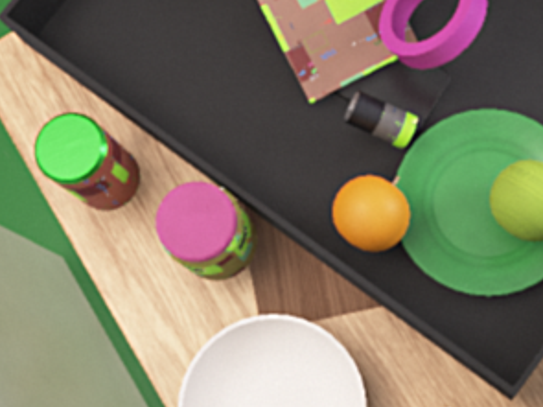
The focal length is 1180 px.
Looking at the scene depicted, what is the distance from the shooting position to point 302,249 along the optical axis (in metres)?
1.132

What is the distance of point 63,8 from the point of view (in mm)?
1221

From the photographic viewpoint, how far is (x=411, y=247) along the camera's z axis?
3.605ft

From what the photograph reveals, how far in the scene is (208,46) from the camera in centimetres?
118.8

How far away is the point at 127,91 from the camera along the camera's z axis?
3.907 ft

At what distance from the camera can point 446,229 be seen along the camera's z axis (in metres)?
1.108

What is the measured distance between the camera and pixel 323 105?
1.157 metres
